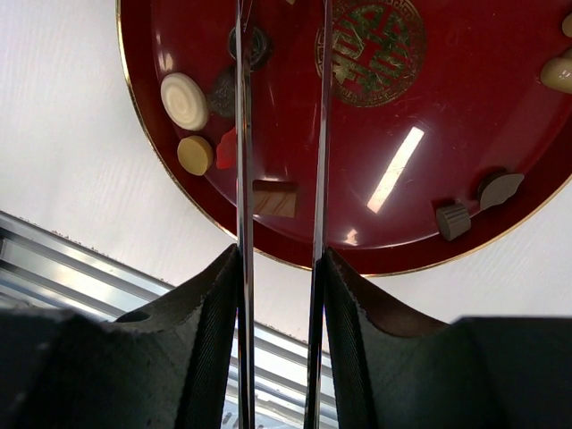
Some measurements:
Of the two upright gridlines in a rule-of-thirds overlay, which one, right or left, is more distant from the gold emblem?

left

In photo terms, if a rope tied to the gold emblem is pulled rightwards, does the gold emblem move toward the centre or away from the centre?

away from the centre

